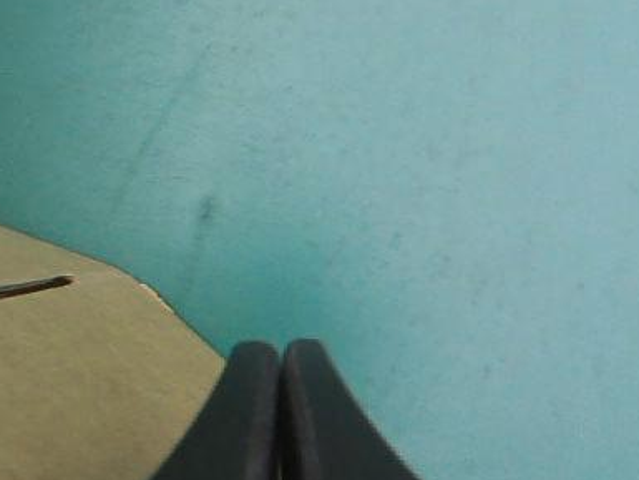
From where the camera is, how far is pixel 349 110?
293 mm

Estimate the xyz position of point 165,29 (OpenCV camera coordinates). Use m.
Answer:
(-0.056, -0.076, 0.289)

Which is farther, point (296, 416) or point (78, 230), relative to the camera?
point (78, 230)

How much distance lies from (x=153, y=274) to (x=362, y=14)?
0.120 m

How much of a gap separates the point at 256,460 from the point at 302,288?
202 mm

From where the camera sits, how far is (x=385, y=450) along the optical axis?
9.1cm

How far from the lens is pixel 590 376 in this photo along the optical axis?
0.966ft

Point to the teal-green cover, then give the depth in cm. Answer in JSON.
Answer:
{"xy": [482, 75], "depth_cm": 29.6}

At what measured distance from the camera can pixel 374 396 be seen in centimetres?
29.0

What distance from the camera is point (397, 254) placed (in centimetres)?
29.2

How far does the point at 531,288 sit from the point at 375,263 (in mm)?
55

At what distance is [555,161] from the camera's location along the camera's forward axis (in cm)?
29.6

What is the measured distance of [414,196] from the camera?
0.961 ft

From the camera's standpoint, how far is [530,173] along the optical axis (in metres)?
0.296

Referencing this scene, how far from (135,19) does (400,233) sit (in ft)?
0.402

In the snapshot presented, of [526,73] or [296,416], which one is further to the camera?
[526,73]

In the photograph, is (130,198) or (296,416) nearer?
(296,416)

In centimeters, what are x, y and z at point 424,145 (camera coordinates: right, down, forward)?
(3.7, -3.4, 29.4)
